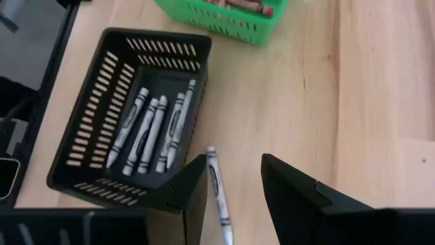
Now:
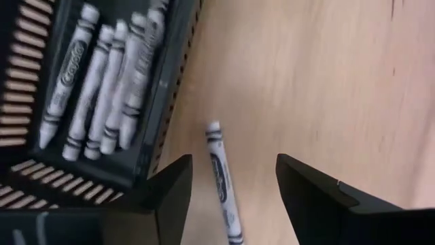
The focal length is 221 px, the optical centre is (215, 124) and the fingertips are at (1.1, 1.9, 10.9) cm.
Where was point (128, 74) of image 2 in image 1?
[172, 122]
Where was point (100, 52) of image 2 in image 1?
[150, 111]
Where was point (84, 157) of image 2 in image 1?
[137, 173]
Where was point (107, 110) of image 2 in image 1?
[153, 143]
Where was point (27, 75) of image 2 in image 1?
[112, 121]
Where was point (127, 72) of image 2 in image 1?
[171, 121]
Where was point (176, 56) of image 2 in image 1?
[195, 111]
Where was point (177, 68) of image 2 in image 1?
[195, 117]
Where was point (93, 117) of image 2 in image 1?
[144, 148]
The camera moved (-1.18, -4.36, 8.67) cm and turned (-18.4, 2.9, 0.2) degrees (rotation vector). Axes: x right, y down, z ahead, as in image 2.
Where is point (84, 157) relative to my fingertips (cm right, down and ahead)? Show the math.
Match in image 1: (137, 173)
Lens distortion: small
Without the rotation = (137, 173) rotated by (18.4, -2.9, -0.2) degrees = (126, 102)
Parallax in y = 102 - 157 = -55 px
Pixels from centre = 102 - 124 = -22 px
Depth = (focal length * move down - pixels from centre * move ahead) / parallax = (221 * (-4.36) - (-22) * 8.67) / (-55) = (-963.56 - (-190.74)) / (-55) = -772.82 / (-55) = 14.1 cm
Right of the camera = (x - centre x) * depth / focal length = (84 - 215) * 14.1 / 221 = -8.4 cm
Down from the camera = (y - centre y) * depth / focal length = (157 - 124) * 14.1 / 221 = 2.1 cm
From the fingertips = (right, down, depth) - fingertips = (-8.4, 2.1, 14.1) - (1.1, 1.9, 10.9) = (-9.5, 0.2, 3.2) cm
Would closing now pinch that exact spot? no
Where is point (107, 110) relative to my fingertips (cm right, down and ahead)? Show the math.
Match in image 1: (153, 143)
Lens distortion: small
Without the rotation = (153, 143) rotated by (18.4, -2.9, -0.2) degrees = (139, 71)
Parallax in y = 71 - 110 = -39 px
Pixels from centre = 71 - 124 = -53 px
Depth = (focal length * move down - pixels from centre * move ahead) / parallax = (221 * (-4.36) - (-53) * 8.67) / (-39) = (-963.56 - (-459.51)) / (-39) = -504.05 / (-39) = 12.9 cm
Right of the camera = (x - centre x) * depth / focal length = (107 - 215) * 12.9 / 221 = -6.3 cm
Down from the camera = (y - centre y) * depth / focal length = (110 - 124) * 12.9 / 221 = -0.8 cm
From the fingertips = (right, down, depth) - fingertips = (-6.3, -0.8, 12.9) - (1.1, 1.9, 10.9) = (-7.4, -2.7, 2.0) cm
Would closing now pinch that exact spot? no
